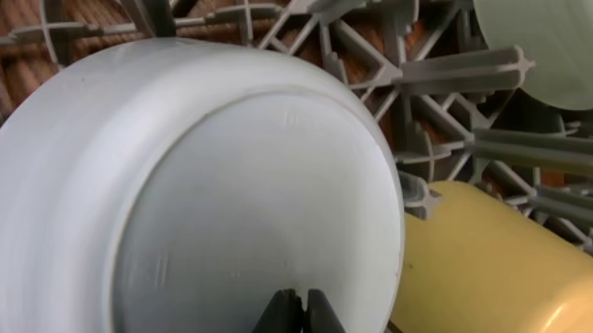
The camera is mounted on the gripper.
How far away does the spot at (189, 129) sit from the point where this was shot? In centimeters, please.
8.2 cm

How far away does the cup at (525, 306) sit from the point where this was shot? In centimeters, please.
12.5 cm

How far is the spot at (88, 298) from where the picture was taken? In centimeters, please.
8.0 cm

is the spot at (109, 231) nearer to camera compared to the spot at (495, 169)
Yes

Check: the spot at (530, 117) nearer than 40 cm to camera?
Yes

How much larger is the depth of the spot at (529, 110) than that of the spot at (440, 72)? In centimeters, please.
5.1 cm

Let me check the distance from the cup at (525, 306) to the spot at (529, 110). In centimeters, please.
13.3 cm

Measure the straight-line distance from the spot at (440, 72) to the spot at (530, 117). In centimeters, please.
8.5 cm

